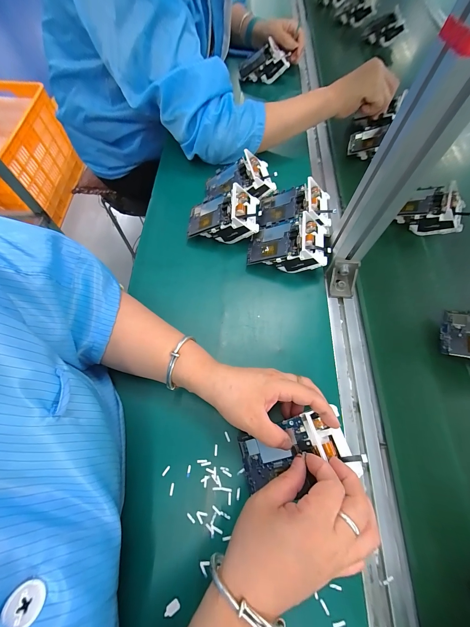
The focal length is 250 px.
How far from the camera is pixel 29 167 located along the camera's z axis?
1.166 m

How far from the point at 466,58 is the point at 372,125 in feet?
1.378

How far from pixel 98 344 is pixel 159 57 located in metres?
0.467

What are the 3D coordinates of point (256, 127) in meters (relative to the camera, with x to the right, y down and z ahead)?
(0.038, -0.322, 0.428)

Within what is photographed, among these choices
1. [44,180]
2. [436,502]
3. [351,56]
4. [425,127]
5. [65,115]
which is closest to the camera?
[425,127]

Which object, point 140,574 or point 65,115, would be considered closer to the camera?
point 140,574

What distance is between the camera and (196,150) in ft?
1.488

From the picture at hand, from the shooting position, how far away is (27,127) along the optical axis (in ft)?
3.734

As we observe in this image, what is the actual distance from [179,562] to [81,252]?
334 millimetres

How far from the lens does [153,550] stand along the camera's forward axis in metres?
0.256

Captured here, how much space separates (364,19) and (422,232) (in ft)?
2.344

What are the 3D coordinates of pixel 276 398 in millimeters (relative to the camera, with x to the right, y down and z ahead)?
(42, 85, 247)

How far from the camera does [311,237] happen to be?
359 mm

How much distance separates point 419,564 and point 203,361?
33.2cm

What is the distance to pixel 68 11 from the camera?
1.368 ft

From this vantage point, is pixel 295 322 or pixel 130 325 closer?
pixel 130 325

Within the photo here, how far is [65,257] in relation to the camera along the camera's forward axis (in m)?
0.252

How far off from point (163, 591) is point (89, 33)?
0.785m

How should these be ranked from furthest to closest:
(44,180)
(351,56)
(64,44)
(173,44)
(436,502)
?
(44,180)
(351,56)
(64,44)
(173,44)
(436,502)

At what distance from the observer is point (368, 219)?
0.298 meters

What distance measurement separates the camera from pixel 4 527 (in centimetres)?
13.5

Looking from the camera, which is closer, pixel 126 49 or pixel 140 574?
pixel 140 574

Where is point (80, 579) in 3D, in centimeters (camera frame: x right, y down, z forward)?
(-9.7, 16.6, 15.4)
